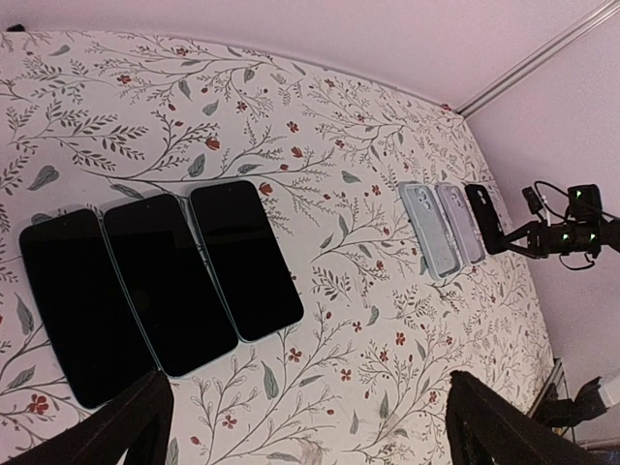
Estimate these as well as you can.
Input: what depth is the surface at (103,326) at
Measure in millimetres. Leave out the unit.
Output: 204
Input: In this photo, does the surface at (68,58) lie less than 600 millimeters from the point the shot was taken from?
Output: Yes
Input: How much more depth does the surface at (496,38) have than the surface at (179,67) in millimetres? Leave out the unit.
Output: 201
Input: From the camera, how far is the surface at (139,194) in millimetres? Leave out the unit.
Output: 266
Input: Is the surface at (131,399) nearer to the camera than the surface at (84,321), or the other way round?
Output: surface at (131,399)
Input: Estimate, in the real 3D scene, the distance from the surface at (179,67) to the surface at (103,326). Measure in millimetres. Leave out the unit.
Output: 298
